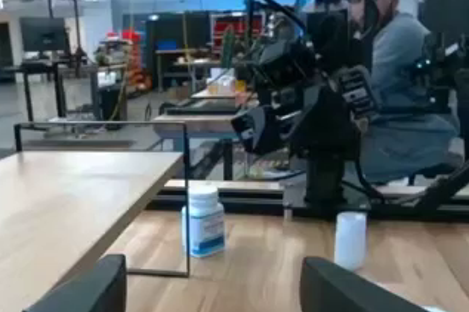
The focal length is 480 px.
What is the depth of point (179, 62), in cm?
446.6
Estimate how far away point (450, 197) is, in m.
0.683
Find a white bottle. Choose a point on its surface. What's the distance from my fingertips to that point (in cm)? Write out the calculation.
Where the fingertips would meet: pixel (223, 280), depth ≈ 11.0 cm
White bottle: pixel (207, 212), depth ≈ 59.7 cm
Forward = object depth - fingertip depth = 59.7 - 11.0 = 48.7 cm
Right of the fingertips ≈ 2.6 cm
Down from the fingertips ≈ 0.1 cm
Straight-line distance = √(forward² + right² + down²) = √(48.7² + 2.6² + 0.1²) = 48.8 cm
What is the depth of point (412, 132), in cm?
66.3
